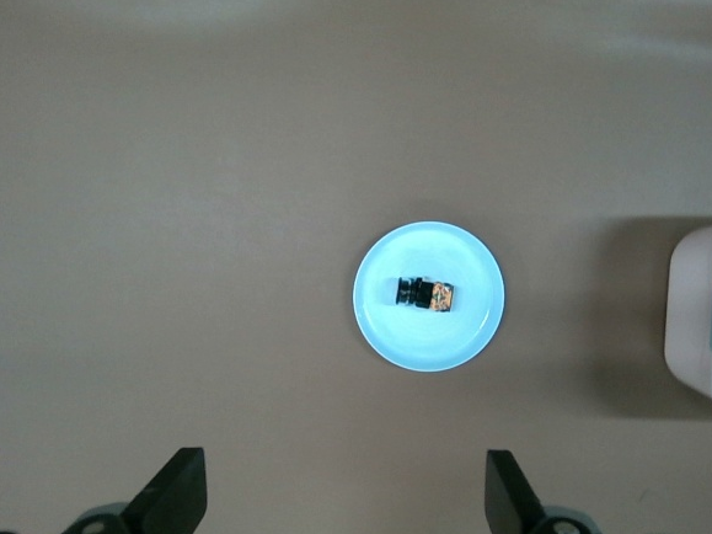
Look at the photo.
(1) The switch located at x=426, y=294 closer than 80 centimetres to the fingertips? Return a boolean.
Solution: true
